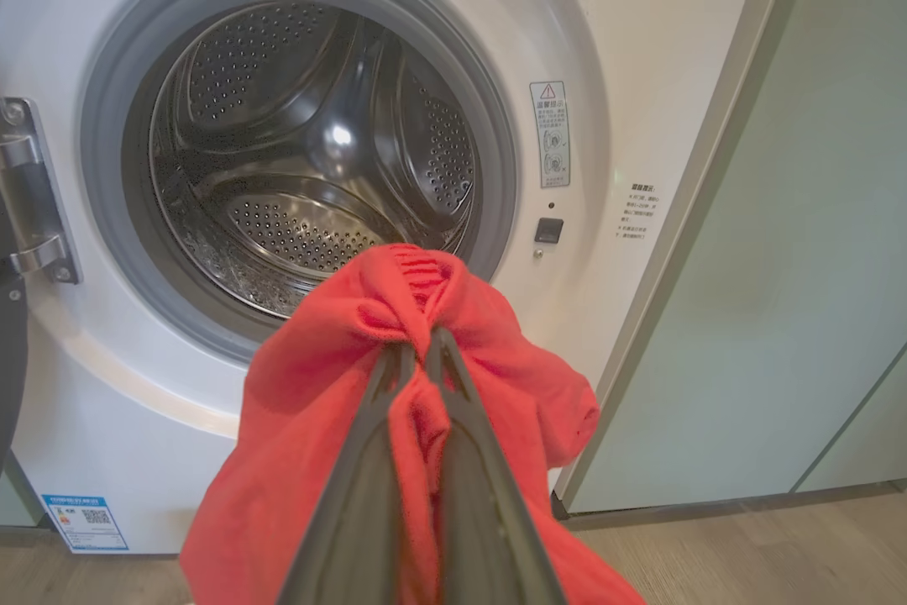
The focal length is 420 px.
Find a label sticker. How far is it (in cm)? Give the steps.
Position in the image: (548, 91)
Opposite edges: (547, 82), (558, 186)
Size in pixels = sqrt((558 - 547)^2 + (186 - 82)^2) = 105 px
Real size ≈ 8.1 cm
Distance = focal length * real size / size in pixels = 420 * 8.1 / 105 = 32.4 cm
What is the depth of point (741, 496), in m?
0.626
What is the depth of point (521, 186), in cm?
34.7
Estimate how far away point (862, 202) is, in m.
0.393
